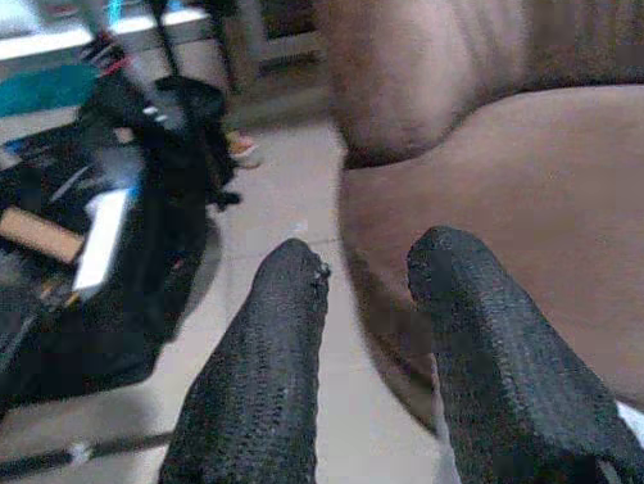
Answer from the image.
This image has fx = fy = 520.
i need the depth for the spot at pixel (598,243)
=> 51.8 cm
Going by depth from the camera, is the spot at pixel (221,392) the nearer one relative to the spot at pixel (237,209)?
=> Yes
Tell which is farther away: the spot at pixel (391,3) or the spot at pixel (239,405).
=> The spot at pixel (391,3)
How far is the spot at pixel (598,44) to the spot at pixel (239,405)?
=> 85.5 cm
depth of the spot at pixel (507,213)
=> 57.1 cm
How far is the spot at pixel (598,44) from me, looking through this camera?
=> 74.2 cm
